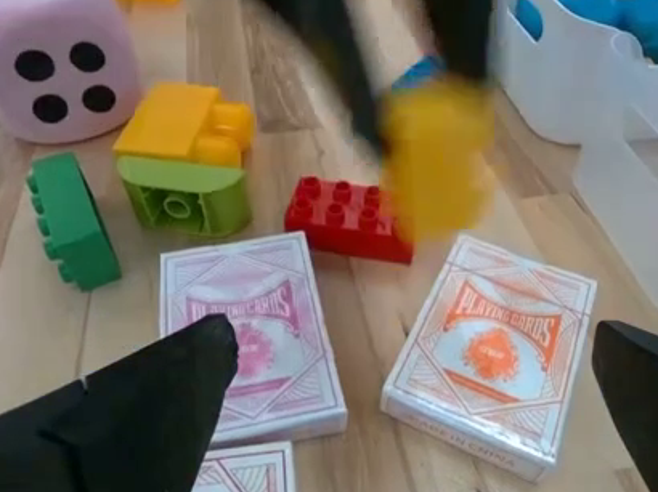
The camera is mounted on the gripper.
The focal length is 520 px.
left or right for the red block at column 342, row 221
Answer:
left
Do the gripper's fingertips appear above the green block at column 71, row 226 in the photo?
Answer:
no
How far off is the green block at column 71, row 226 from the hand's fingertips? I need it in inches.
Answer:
7.1in
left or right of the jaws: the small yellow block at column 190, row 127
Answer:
left
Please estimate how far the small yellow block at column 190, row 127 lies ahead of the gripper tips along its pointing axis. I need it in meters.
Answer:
0.182m
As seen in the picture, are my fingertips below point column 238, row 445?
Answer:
no
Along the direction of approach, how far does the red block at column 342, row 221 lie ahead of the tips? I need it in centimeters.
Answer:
14.5cm
